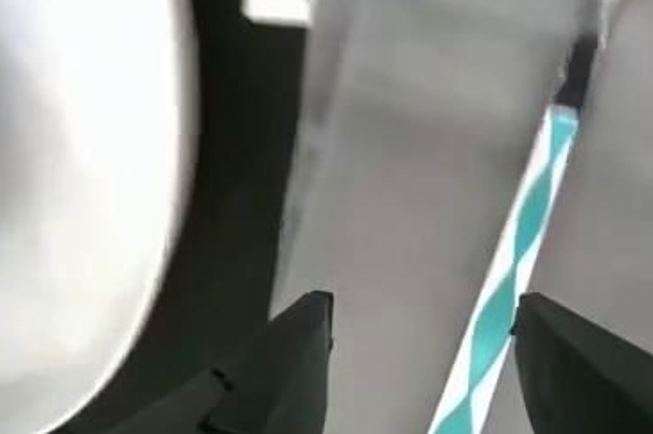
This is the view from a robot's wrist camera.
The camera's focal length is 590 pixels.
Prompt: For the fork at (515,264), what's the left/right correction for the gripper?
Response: 2.4 centimeters right.

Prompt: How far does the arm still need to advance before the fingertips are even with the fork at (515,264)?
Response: 3.9 centimeters.

